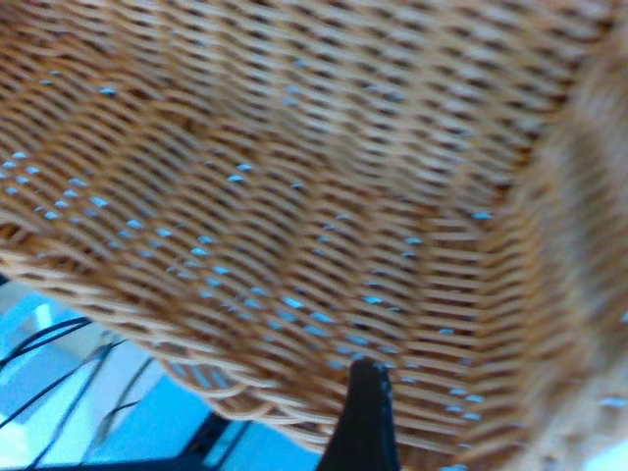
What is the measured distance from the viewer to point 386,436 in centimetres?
9.6

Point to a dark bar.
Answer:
[211,436]
